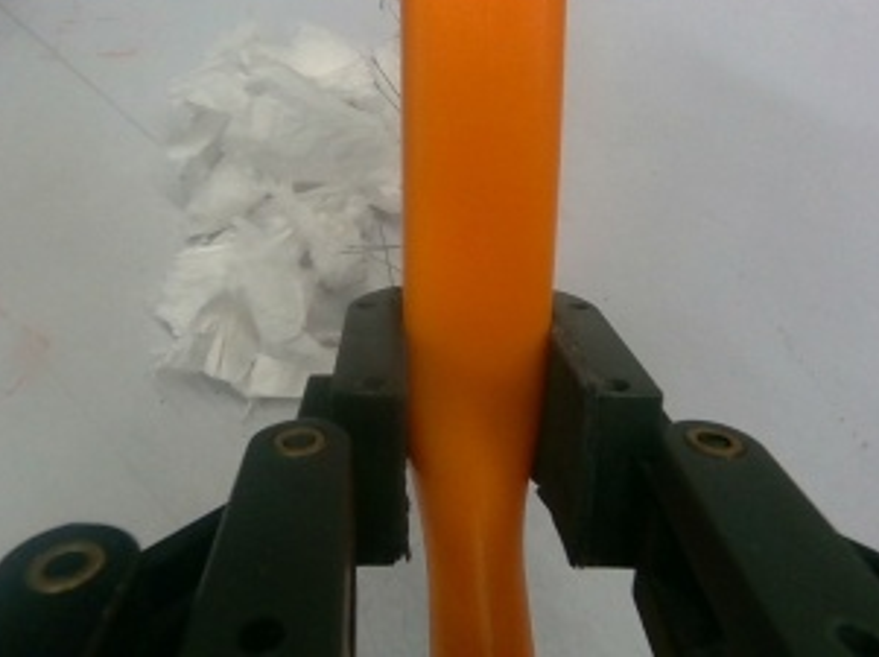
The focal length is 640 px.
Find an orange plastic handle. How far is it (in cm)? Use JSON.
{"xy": [483, 1], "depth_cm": 7.8}
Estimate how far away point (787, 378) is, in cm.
20.0
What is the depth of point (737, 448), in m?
0.070
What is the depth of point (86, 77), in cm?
28.8
